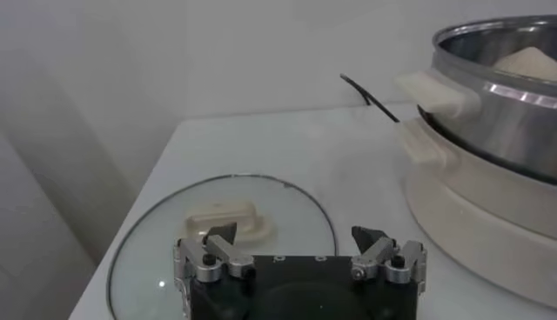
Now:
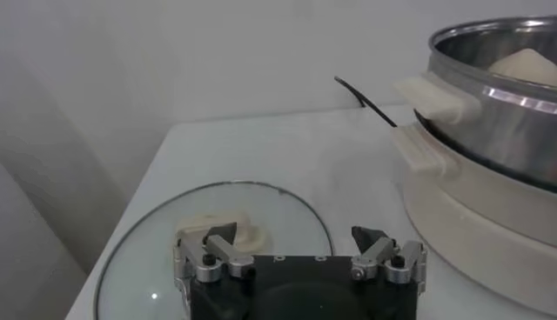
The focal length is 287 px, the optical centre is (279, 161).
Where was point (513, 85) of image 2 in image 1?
[513, 81]
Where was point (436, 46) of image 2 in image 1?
[440, 44]
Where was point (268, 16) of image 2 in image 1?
[276, 14]
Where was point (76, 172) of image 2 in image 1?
[86, 165]
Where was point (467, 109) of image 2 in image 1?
[467, 103]
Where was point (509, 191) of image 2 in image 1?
[508, 184]
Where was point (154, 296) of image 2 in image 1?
[162, 284]
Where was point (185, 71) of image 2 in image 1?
[194, 67]
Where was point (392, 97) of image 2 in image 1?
[397, 96]
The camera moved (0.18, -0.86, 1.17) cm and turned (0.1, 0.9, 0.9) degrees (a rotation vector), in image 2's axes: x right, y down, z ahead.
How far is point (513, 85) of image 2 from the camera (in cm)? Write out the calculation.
In image 1: (513, 81)
Lens distortion: small
Without the rotation = (513, 81) rotated by (-0.1, -0.9, -0.9) degrees = (504, 79)
Shift in x = 504 - 513 = -9 px, too small to triangulate
Estimated depth ≈ 21.6 cm
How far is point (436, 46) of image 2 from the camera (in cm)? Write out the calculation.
In image 1: (440, 44)
Lens distortion: small
Without the rotation = (440, 44) rotated by (-0.1, -0.9, -0.9) degrees = (432, 43)
Shift in x = 432 - 436 = -4 px, too small to triangulate
Estimated depth ≈ 32.2 cm
